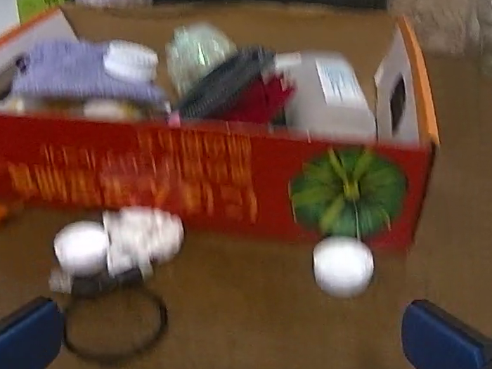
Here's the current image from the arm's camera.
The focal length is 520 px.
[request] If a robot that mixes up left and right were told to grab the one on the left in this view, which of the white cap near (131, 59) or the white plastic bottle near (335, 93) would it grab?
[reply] the white plastic bottle
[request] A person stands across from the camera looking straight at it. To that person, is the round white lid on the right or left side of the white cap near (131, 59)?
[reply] left
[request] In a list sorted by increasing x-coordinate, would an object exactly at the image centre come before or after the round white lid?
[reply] before
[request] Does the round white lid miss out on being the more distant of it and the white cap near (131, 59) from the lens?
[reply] yes
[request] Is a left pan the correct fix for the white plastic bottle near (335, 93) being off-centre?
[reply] no
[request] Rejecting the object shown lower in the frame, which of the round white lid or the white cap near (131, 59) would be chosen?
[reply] the white cap
